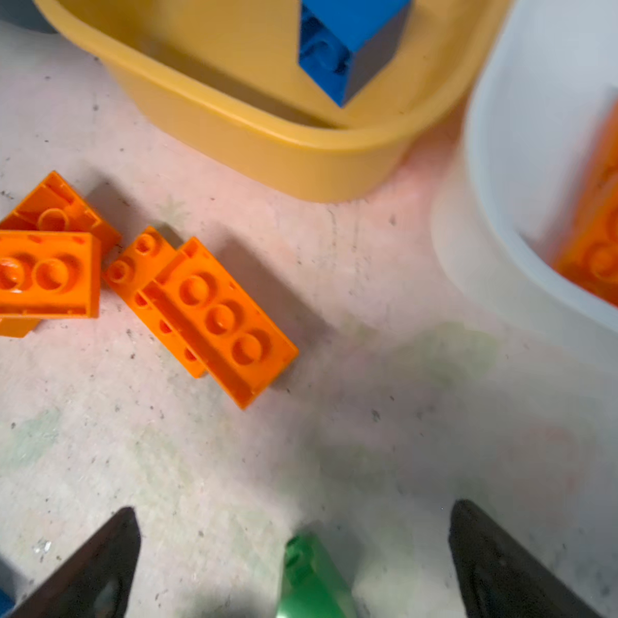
**Question:** Suppose the wrist-camera picture is spun 180 degrees. Of the blue brick @ (349, 31) or the studs-up orange brick @ (53, 209), which ends up closer to the image's bottom? Answer in JSON.
**Answer:** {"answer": "the blue brick"}

**Question:** If objects are stored in an array ordered by image column, with index 0 at the left, which gets index 0: the studs-up orange brick @ (53, 209) or the blue brick @ (349, 31)? Answer in JSON.
**Answer:** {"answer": "the studs-up orange brick"}

**Question:** Cropping in from just one edge, from which edge, top or bottom, would the studs-up orange brick @ (53, 209) survive longer than the blue brick @ (349, 31)? Answer in JSON.
**Answer:** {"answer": "top"}

**Question:** Suppose the left side of the image were blacked out. Would the studs-up orange brick @ (53, 209) be hidden? Answer in JSON.
**Answer:** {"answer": "yes"}

